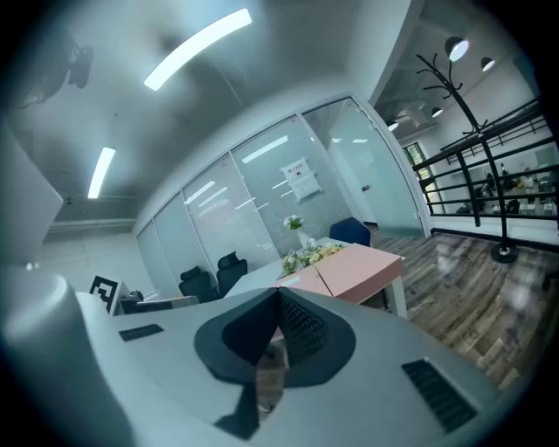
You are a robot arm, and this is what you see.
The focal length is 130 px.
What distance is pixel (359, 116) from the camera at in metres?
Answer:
1.45 m
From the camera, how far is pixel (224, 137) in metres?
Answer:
1.76 m
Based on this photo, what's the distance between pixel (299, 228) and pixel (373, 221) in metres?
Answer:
2.46 m
